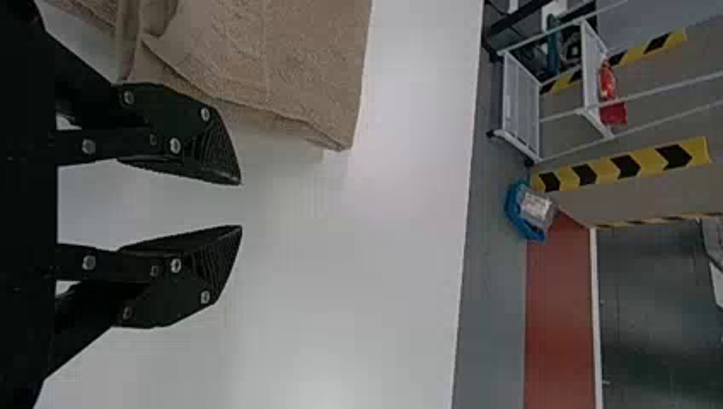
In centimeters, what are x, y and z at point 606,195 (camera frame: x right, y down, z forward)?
(137.9, -4.5, 211.9)

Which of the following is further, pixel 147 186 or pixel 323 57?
pixel 323 57

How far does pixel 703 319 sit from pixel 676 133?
12.836 ft

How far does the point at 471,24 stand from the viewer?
51.5 cm

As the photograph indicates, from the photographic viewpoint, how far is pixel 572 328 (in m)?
2.235

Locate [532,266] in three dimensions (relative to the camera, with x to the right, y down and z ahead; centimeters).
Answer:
(93.2, 35.9, 207.3)

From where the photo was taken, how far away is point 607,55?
7.055 ft

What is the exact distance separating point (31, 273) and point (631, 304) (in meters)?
3.690

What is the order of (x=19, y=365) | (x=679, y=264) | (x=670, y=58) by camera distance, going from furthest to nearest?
(x=679, y=264) → (x=670, y=58) → (x=19, y=365)

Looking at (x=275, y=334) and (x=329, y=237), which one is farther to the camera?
(x=329, y=237)

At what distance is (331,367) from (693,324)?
520.2cm

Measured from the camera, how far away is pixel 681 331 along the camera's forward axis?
3633mm

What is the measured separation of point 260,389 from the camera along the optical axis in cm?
25.8

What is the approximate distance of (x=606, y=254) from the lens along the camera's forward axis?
109.40 inches

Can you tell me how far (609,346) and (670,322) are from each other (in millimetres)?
1558

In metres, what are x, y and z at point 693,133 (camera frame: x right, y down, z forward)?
(1.470, -0.312, 1.655)

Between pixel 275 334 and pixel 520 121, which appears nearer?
pixel 275 334

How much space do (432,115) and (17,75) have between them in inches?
14.79

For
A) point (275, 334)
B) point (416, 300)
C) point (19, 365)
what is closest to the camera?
point (19, 365)

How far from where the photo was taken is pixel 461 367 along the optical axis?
154.3cm

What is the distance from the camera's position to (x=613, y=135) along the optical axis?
1822mm

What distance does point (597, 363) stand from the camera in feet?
7.735

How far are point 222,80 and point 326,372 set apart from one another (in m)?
0.229
